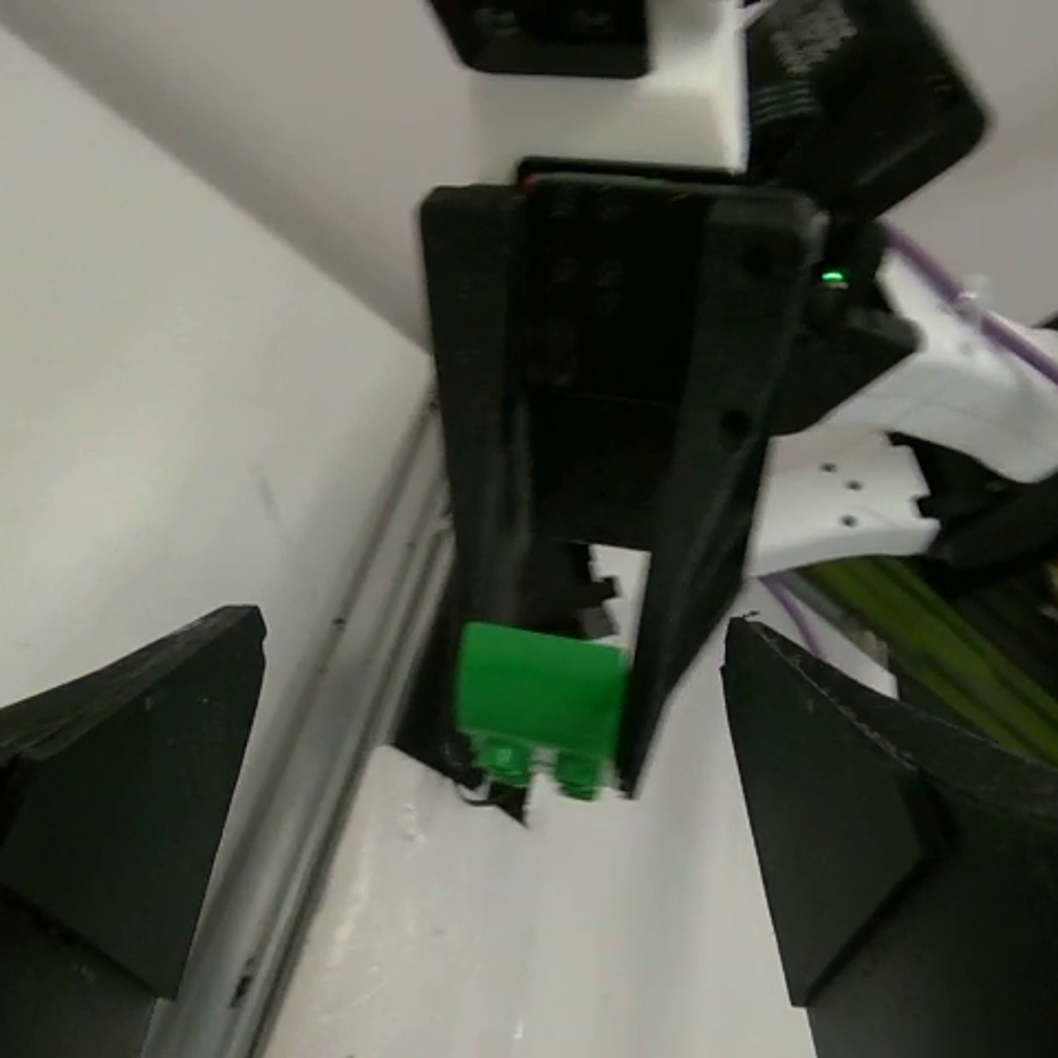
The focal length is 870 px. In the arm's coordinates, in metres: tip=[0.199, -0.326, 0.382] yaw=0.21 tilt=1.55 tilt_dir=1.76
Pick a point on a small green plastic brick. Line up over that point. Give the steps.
Small green plastic brick: pixel (538, 695)
Where the gripper would land: (6, 970)
Gap right in the image ≈ 0.023 m
Gap up in the image ≈ 0.000 m
Image right, in the arm's axes = (cos(yaw), sin(yaw)) = (cos(0.21), sin(0.21)) = (0.978, 0.208)
Image up, in the arm's axes = (-sin(yaw), cos(yaw)) = (-0.208, 0.978)
Move = gap right · image right + gap up · image up = 0.023 · (0.978, 0.208) + 0.000 · (-0.208, 0.978) = (0.022, 0.005) m
Target = tip + move = (0.199, -0.326) + (0.022, 0.005) = (0.221, -0.321) m
Length of the move = √(0.022² + 0.005²) = 0.023 m
Lined up to begin with (within 0.02 m)? 0.023 ≥ 0.02, so no
